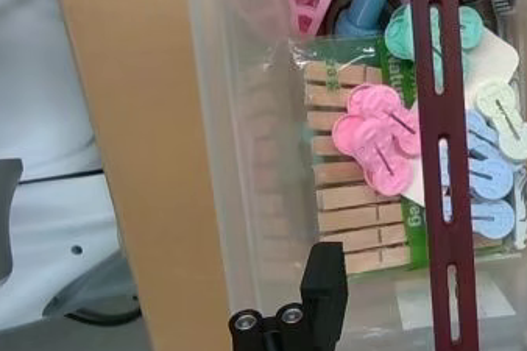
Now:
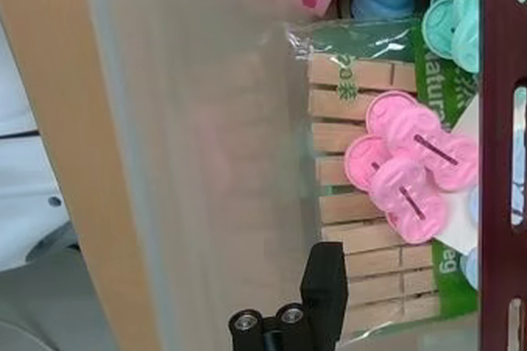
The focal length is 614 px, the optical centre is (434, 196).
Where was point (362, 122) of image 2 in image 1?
[344, 108]
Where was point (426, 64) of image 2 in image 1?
[389, 67]
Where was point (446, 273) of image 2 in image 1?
[413, 227]
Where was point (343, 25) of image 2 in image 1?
[328, 40]
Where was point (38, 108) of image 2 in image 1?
[96, 122]
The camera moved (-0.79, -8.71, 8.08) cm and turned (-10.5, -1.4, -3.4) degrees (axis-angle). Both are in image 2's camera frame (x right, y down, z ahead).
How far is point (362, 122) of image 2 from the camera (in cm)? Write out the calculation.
In image 1: (344, 108)
Lens distortion: small
Corrected for the turn = (344, 108) rotated by (10.5, 1.4, 3.4) degrees = (365, -16)
Disparity in y = -16 - 122 = -138 px
Pixels from centre = -16 - 196 = -212 px
Depth = (focal length * move down - pixels from centre * move ahead) / disparity = (614 * (-8.71) - (-212) * 8.08) / (-138) = (-5347.94 - (-1712.96)) / (-138) = -3634.98 / (-138) = 26.3 cm
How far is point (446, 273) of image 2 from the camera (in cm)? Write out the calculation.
In image 1: (413, 227)
Lens distortion: small
Corrected for the turn = (413, 227) rotated by (10.5, 1.4, 3.4) degrees = (429, 113)
Disparity in y = 113 - 273 = -160 px
Pixels from centre = 113 - 196 = -83 px
Depth = (focal length * move down - pixels from centre * move ahead) / disparity = (614 * (-8.71) - (-83) * 8.08) / (-160) = (-5347.94 - (-670.64)) / (-160) = -4677.3 / (-160) = 29.2 cm
